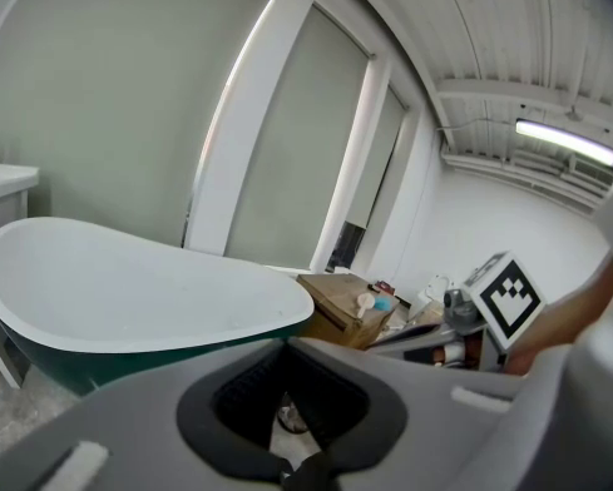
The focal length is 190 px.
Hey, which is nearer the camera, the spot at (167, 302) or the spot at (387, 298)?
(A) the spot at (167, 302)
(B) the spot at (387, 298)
(A)
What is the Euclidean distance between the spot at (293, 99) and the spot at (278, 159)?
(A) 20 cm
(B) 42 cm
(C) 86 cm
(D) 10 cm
(B)
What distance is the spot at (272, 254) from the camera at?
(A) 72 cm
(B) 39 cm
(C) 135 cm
(C)
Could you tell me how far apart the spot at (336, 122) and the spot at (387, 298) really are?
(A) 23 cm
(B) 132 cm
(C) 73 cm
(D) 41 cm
(B)
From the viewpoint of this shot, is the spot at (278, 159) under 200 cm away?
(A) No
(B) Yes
(B)
